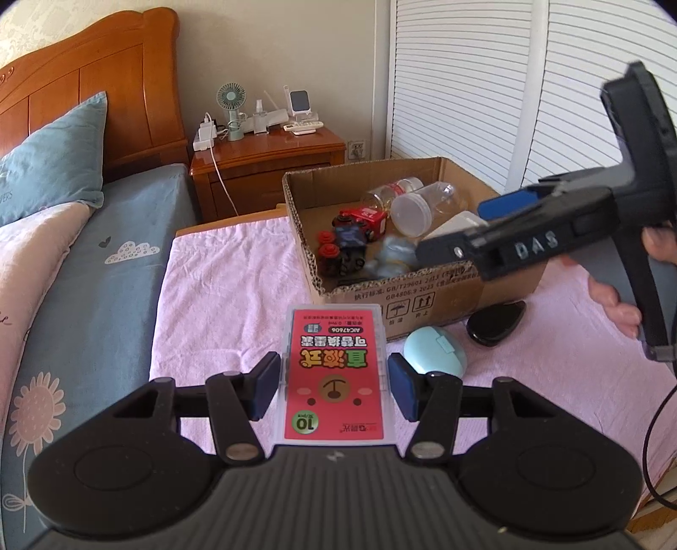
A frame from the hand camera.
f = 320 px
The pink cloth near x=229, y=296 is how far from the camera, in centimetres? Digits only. 33.3
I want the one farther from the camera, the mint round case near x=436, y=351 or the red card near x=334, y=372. mint round case
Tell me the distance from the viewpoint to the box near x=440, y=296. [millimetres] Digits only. 262
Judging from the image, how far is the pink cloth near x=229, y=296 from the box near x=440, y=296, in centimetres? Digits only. 21.9
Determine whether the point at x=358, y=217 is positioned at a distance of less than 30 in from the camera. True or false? true
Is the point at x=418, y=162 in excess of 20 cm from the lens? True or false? true
